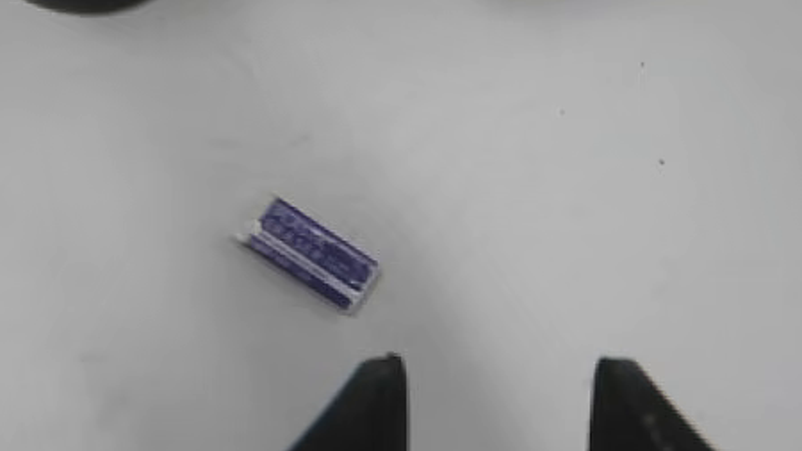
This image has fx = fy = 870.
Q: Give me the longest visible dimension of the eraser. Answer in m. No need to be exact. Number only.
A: 0.04
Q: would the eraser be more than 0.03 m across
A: no
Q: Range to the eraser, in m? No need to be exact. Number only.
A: 0.30
